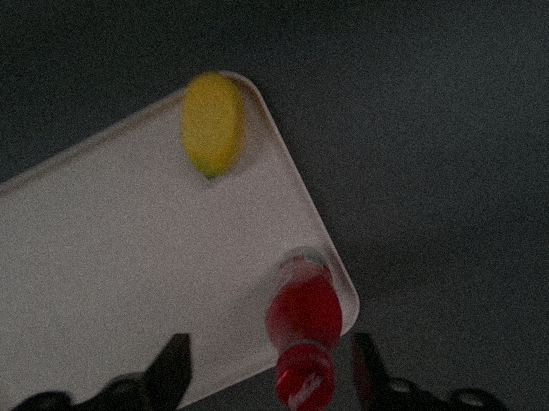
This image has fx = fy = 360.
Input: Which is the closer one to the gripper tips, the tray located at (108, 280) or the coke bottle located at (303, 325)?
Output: the coke bottle
